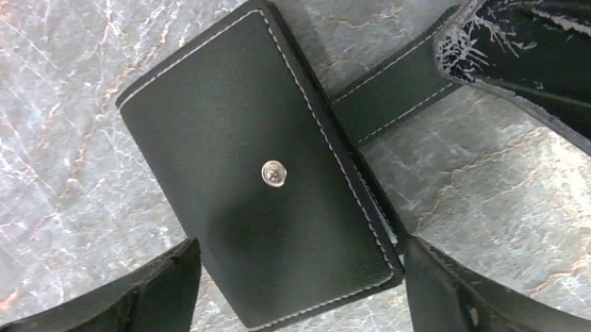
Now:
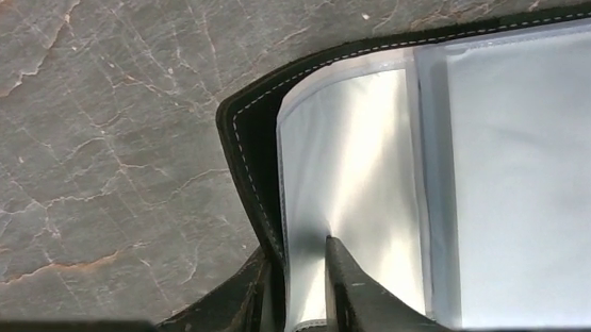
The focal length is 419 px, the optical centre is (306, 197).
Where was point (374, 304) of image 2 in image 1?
on the gripper
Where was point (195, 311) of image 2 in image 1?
on the gripper
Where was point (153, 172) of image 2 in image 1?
[16, 227]
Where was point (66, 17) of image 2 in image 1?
out of view
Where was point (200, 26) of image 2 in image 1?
[4, 119]
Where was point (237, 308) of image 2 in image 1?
on the gripper
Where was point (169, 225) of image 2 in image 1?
[37, 262]
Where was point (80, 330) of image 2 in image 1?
on the gripper
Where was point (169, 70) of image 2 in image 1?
out of view
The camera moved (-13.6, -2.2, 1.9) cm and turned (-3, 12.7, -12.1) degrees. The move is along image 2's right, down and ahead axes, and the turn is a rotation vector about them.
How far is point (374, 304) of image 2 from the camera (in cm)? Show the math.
In image 1: it moves with the camera, so can't triangulate
Depth ≈ 8.8 cm
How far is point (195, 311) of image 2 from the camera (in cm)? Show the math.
In image 1: it moves with the camera, so can't triangulate
Depth ≈ 8.5 cm
